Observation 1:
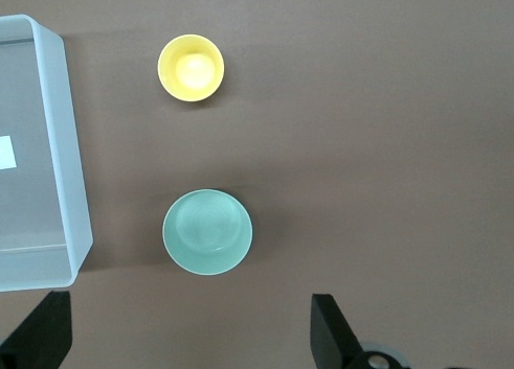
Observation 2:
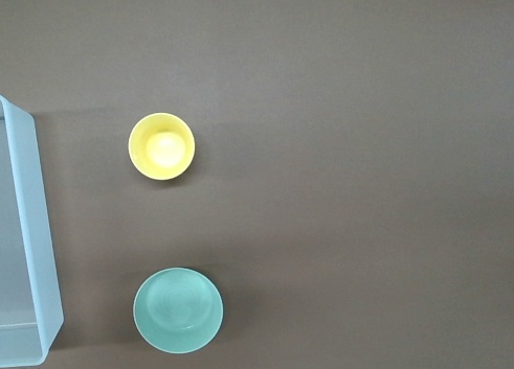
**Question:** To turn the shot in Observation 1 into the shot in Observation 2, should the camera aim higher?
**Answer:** yes

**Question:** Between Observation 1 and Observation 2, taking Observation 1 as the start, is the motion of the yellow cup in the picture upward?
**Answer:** no

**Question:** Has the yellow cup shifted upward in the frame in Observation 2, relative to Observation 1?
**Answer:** no

